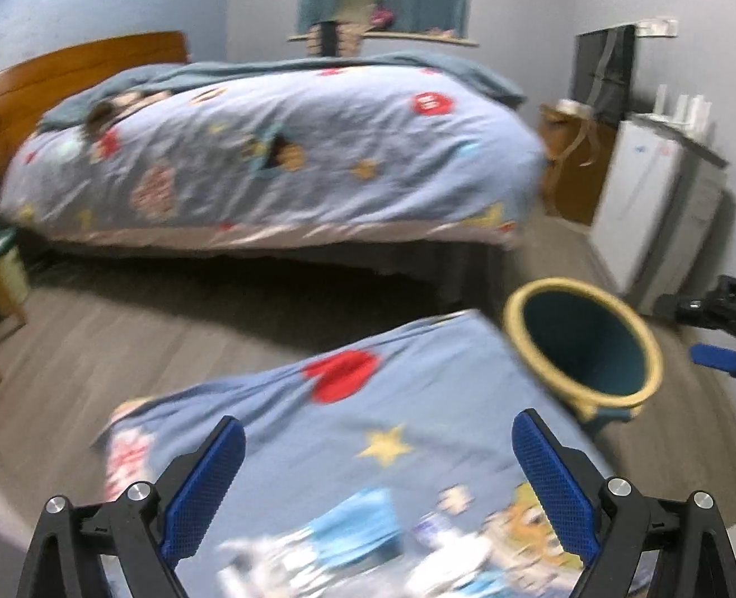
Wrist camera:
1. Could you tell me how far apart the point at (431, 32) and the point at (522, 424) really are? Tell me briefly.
The distance from the point at (431, 32) to the point at (522, 424) is 339.9 cm.
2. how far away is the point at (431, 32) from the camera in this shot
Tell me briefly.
The camera is separated from the point at (431, 32) by 239.0 cm.
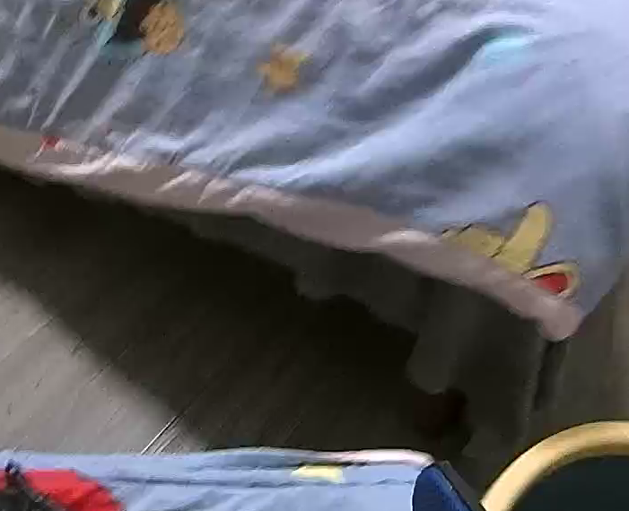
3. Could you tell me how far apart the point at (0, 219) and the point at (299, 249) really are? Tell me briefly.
The distance from the point at (0, 219) to the point at (299, 249) is 61.0 cm.
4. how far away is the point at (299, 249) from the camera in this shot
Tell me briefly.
The camera is separated from the point at (299, 249) by 53.1 cm.
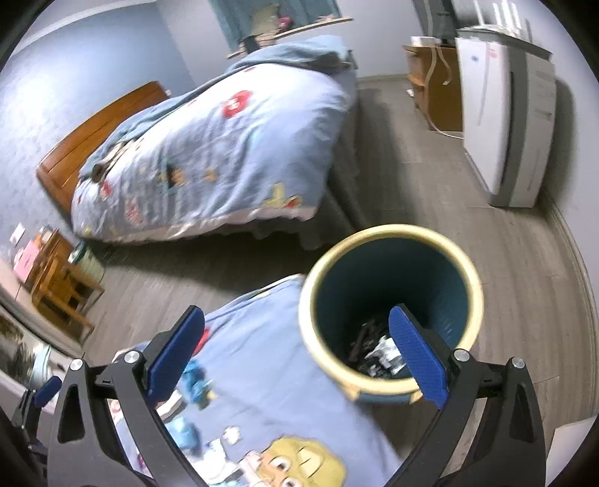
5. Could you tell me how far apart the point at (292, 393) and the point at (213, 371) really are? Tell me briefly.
The distance from the point at (292, 393) to the point at (213, 371) is 14.5 cm.
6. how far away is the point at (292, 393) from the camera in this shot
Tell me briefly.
The camera is separated from the point at (292, 393) by 26.9 cm.
